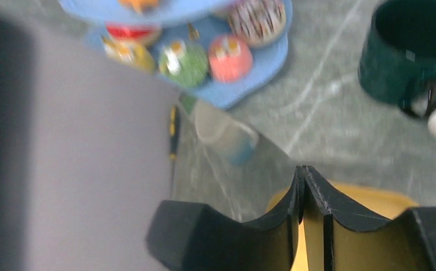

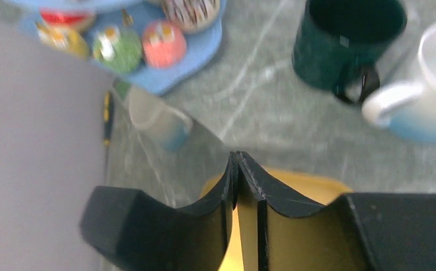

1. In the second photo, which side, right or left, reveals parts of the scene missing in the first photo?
Right.
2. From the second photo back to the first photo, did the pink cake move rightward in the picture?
Yes.
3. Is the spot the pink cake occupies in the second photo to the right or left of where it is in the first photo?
Left.
